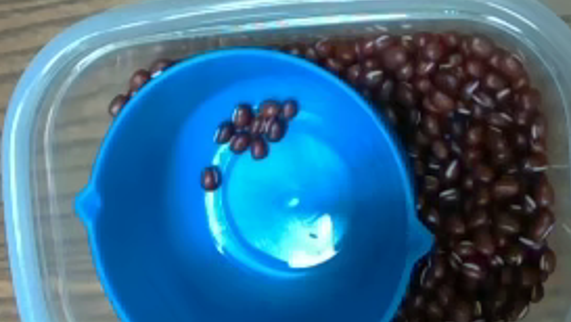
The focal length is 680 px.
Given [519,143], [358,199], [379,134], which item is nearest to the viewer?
[379,134]

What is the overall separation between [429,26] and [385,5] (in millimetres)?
31

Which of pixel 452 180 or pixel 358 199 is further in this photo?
pixel 358 199

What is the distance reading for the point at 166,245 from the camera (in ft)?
0.682

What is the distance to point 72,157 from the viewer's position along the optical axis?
198 millimetres

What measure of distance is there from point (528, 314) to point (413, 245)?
0.196 ft

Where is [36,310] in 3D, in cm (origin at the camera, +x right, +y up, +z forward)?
(-6.7, -4.0, 19.2)

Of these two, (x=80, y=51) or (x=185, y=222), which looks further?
(x=185, y=222)

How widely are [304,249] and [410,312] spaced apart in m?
0.040

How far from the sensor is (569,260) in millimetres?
188

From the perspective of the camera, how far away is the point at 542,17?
0.153m

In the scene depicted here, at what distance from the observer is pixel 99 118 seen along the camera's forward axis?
20.0 cm

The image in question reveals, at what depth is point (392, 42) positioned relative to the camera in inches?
7.59

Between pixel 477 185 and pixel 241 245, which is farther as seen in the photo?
pixel 241 245

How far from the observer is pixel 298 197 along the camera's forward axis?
0.727 ft

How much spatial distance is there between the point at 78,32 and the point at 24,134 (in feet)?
0.103

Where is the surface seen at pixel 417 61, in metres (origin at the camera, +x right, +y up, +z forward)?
(0.038, 0.029, 0.191)

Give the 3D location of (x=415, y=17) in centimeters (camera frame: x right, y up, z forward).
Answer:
(3.2, 3.5, 16.2)

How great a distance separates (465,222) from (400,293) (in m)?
0.039

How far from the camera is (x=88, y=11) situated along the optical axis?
0.254m

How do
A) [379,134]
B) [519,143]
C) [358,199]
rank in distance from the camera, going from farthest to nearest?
1. [358,199]
2. [519,143]
3. [379,134]

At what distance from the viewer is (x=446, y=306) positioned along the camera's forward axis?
19.8cm

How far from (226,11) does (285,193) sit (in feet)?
0.240
